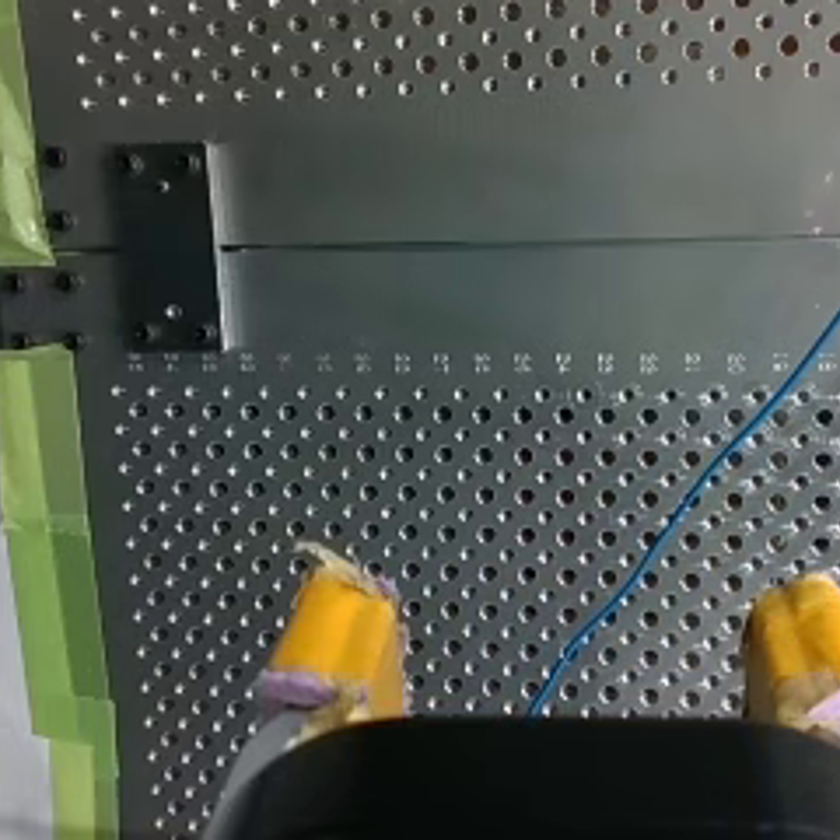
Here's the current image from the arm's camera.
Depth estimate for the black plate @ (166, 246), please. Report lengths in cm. ~51.3 centimetres.
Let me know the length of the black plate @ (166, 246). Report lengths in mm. ~96 millimetres.
